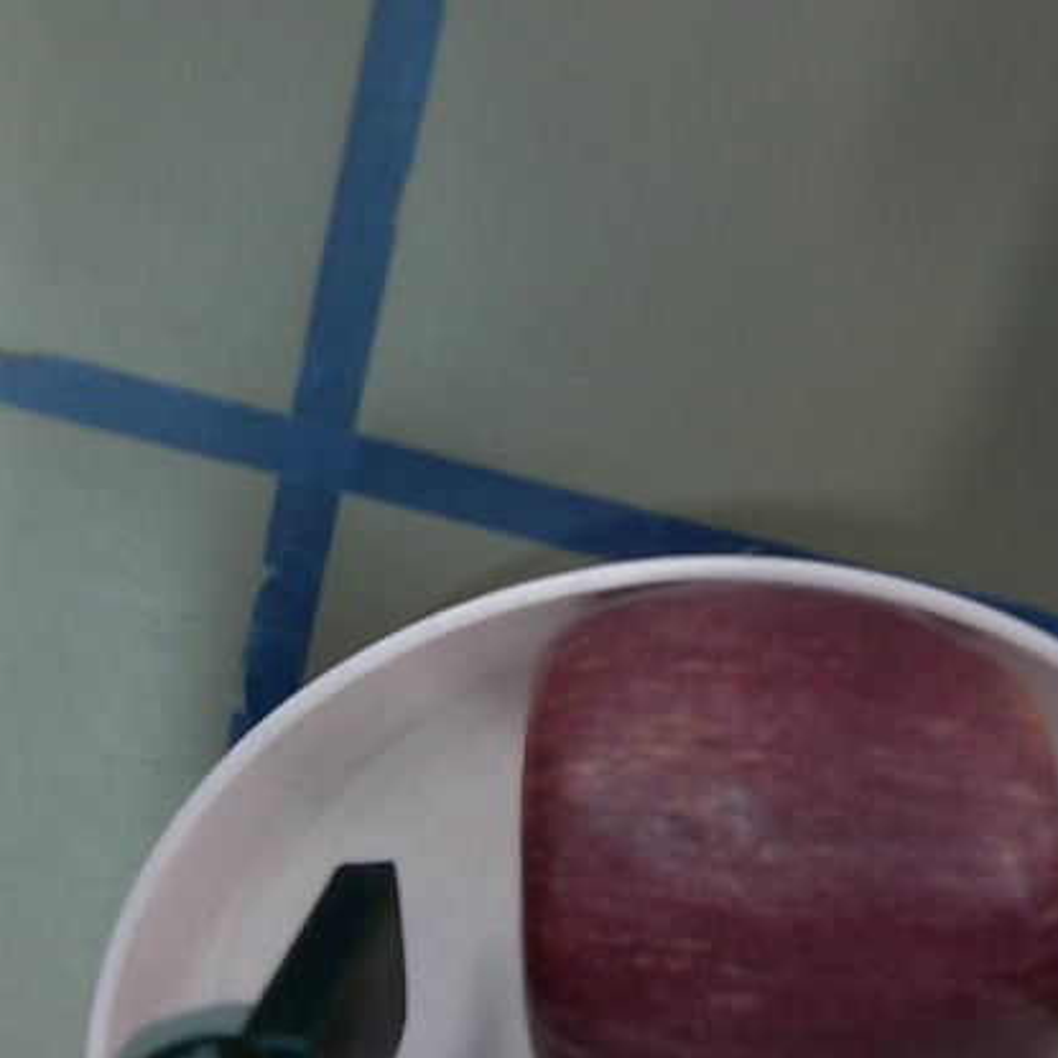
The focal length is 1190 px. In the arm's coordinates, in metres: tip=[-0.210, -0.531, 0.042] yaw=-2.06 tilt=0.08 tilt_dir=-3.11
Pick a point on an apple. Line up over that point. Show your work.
Apple: at (799, 891)
Spot straight below the gripper: (756, 897)
Gap right in the image ≈ 0.002 m
Gap up in the image ≈ 0.019 m
Image right, in the arm's axes = (cos(yaw), sin(yaw)) = (cos(-2.06), sin(-2.06)) = (-0.470, -0.883)
Image up, in the arm's axes = (-sin(yaw), cos(yaw)) = (0.883, -0.470)
Move = gap right * image right + gap up * image up = 0.002 * (-0.470, -0.883) + 0.019 * (0.883, -0.470) = (0.016, -0.011) m
Target = tip + move = (-0.210, -0.531) + (0.016, -0.011) = (-0.194, -0.542) m
Length of the move = sqrt(0.016^2 + (-0.011)^2) = 0.019 m
Lined up to begin with (within 0.02 m)? 0.019 < 0.02, so yes
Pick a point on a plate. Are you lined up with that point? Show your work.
Plate: at (391, 763)
Spot straight below the gripper: (756, 897)
Gap right in the image ≈ -0.054 m
Gap up in the image ≈ 0.006 m
Image right, in the arm's axes = (cos(yaw), sin(yaw)) = (cos(-2.06), sin(-2.06)) = (-0.470, -0.883)
Image up, in the arm's axes = (-sin(yaw), cos(yaw)) = (0.883, -0.470)
Move = gap right * image right + gap up * image up = -0.054 * (-0.470, -0.883) + 0.006 * (0.883, -0.470) = (0.031, 0.045) m
Target = tip + move = (-0.210, -0.531) + (0.031, 0.045) = (-0.179, -0.486) m
Length of the move = sqrt(0.031^2 + 0.045^2) = 0.055 m
Lined up (within 0.02 m)? 0.055 >= 0.02, so no
